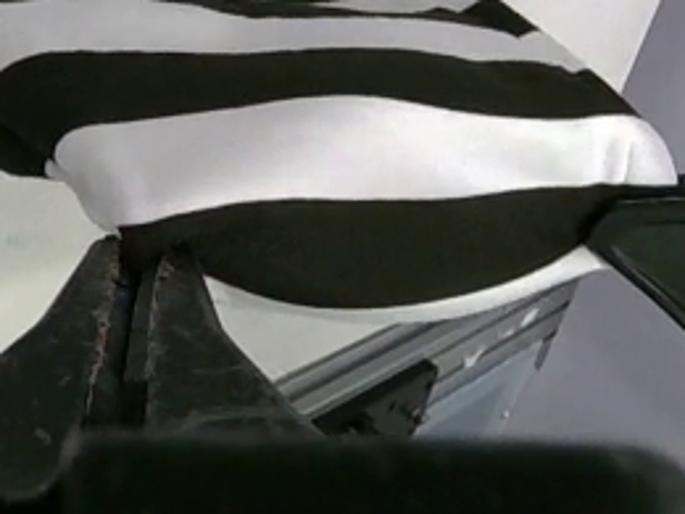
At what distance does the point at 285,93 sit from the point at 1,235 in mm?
164

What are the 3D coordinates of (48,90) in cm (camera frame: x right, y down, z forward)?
(-4.9, -2.7, 16.6)

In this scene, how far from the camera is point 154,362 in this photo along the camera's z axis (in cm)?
9.6

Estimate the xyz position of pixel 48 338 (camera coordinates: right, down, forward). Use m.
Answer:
(-0.029, 0.008, 0.102)

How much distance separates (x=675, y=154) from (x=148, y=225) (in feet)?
2.17

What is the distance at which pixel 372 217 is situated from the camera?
19.7cm

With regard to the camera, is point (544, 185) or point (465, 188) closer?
point (465, 188)

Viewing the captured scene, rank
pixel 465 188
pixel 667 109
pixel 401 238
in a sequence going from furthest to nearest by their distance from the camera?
pixel 667 109 > pixel 465 188 > pixel 401 238

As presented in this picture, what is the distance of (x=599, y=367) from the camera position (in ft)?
2.80

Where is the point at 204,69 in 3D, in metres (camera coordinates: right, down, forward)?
(-0.026, -0.035, 0.191)

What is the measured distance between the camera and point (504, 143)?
0.24 meters

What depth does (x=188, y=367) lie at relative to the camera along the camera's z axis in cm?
9.6

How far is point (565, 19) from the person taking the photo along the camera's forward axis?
0.58m

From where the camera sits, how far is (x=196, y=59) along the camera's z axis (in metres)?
0.19

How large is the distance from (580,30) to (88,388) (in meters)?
0.56

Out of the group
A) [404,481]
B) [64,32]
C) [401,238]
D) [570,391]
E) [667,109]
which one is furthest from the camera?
[570,391]

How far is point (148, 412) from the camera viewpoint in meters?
0.09

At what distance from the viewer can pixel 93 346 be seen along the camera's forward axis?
100mm

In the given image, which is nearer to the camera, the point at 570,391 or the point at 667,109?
the point at 667,109

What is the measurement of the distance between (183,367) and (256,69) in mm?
116

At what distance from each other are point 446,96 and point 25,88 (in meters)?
0.10

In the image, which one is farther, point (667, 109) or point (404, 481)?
point (667, 109)

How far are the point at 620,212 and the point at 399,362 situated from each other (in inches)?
14.93
